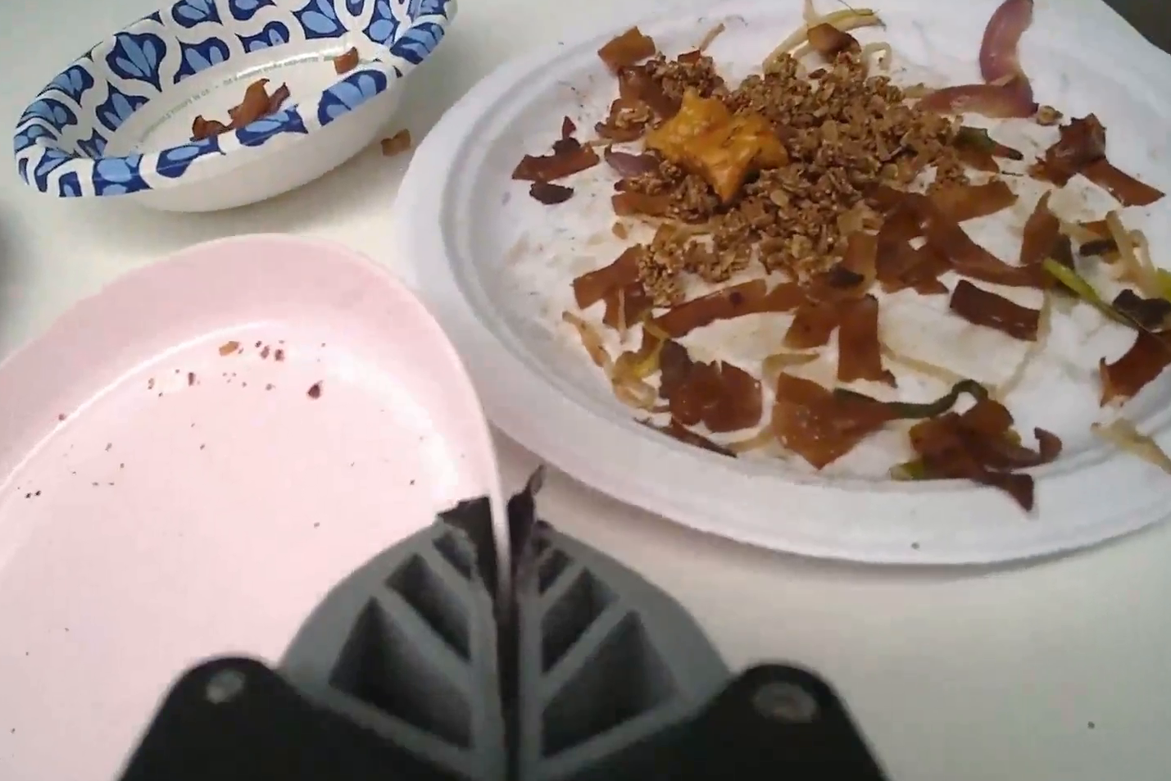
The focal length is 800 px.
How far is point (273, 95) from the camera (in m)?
0.361
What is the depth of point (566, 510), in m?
0.181
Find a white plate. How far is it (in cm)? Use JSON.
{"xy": [492, 256], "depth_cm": 24.3}
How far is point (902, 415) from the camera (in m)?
0.179
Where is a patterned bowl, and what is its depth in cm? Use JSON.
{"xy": [332, 31], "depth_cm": 37.0}
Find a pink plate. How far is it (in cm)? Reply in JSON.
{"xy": [251, 415], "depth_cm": 19.3}
